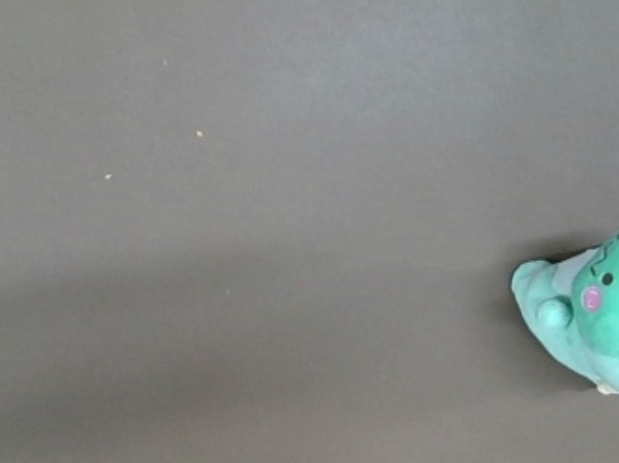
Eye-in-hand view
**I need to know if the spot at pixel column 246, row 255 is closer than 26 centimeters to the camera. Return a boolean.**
false

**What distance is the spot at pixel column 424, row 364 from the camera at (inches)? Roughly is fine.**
~25 inches

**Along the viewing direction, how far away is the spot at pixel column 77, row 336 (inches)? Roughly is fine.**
~24 inches

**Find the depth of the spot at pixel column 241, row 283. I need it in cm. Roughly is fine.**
~62 centimeters

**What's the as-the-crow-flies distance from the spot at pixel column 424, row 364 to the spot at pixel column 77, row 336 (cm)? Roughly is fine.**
~30 centimeters

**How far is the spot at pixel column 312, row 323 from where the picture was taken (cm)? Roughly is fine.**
~62 centimeters

